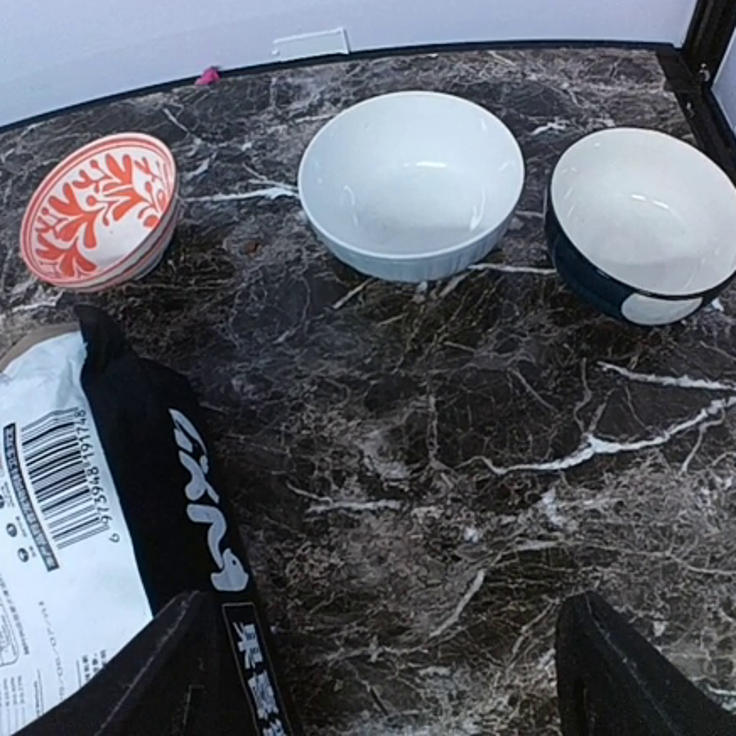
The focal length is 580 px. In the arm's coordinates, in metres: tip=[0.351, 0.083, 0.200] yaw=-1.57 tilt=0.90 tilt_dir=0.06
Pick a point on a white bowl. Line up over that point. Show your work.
White bowl: at (412, 174)
Where the gripper would land: (420, 606)
Offset right in the image: about 0.003 m
Offset up in the image: about 0.238 m
Image right, in the arm's axes = (cos(yaw), sin(yaw)) = (cos(-1.57), sin(-1.57)) = (0.001, -1.000)
Image up, in the arm's axes = (-sin(yaw), cos(yaw)) = (1.000, 0.001)
Move = offset right * image right + offset up * image up = 0.003 * (0.001, -1.000) + 0.238 * (1.000, 0.001) = (0.238, -0.003) m
Target = tip + move = (0.351, 0.083) + (0.238, -0.003) = (0.589, 0.080) m
Distance to move = sqrt(0.238^2 + (-0.003)^2) = 0.238 m
Lined up to begin with (within 0.02 m)? 0.238 >= 0.02, so no
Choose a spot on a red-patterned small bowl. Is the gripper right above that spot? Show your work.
Red-patterned small bowl: at (102, 213)
Where the gripper would land: (420, 606)
Offset right in the image: about -0.213 m
Offset up in the image: about 0.242 m
Image right, in the arm's axes = (cos(yaw), sin(yaw)) = (cos(-1.57), sin(-1.57)) = (0.001, -1.000)
Image up, in the arm's axes = (-sin(yaw), cos(yaw)) = (1.000, 0.001)
Move = offset right * image right + offset up * image up = -0.213 * (0.001, -1.000) + 0.242 * (1.000, 0.001) = (0.242, 0.213) m
Target = tip + move = (0.351, 0.083) + (0.242, 0.213) = (0.593, 0.296) m
Distance to move = sqrt(0.242^2 + 0.213^2) = 0.322 m
Lined up (within 0.02 m)? 0.322 >= 0.02, so no
